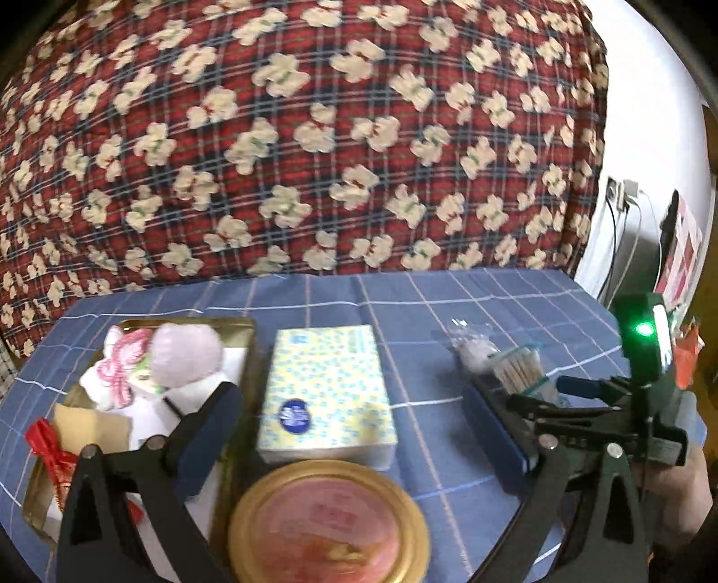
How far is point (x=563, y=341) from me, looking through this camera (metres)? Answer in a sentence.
Along the camera's viewing axis, point (x=563, y=341) is 0.326 metres out.
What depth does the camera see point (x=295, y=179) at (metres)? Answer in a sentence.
In camera coordinates, point (x=295, y=179) has a depth of 0.367 metres.
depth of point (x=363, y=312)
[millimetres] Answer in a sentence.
Point (x=363, y=312) is at a depth of 379 millimetres.
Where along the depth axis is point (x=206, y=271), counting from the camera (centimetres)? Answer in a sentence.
The range from the camera to point (x=206, y=271) is 42.5 centimetres.
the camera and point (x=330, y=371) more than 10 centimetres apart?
Yes
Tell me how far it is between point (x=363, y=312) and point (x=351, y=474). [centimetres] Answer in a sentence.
Measured in 3D, the distance from point (x=363, y=312) to point (x=351, y=474) is 25.6 centimetres.
